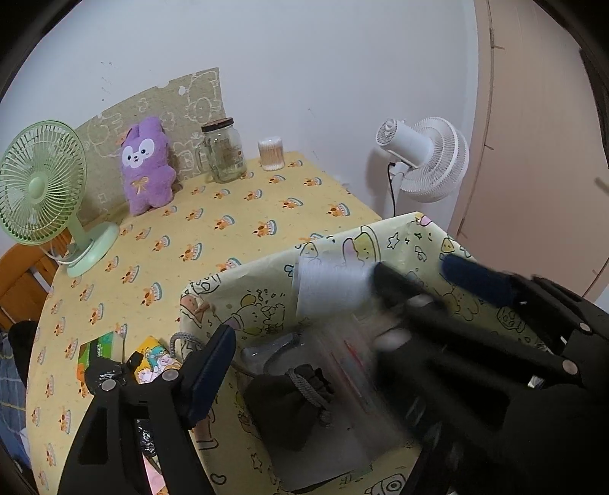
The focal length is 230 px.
Of the pair the point at x=186, y=288 and the point at x=448, y=87, the one farther out is the point at x=448, y=87.
Of the pair the point at x=200, y=236 and the point at x=488, y=289, the one farther out is the point at x=200, y=236.
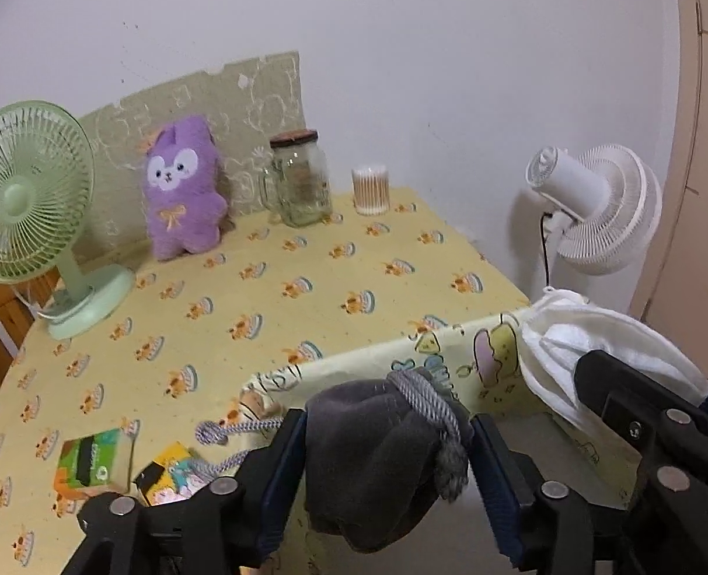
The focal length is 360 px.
Of the pair the point at x=379, y=326 and the point at x=630, y=142, the one farther out is the point at x=630, y=142.
Of the pair the point at x=402, y=326 and the point at x=313, y=42, the one farther out is the point at x=313, y=42.
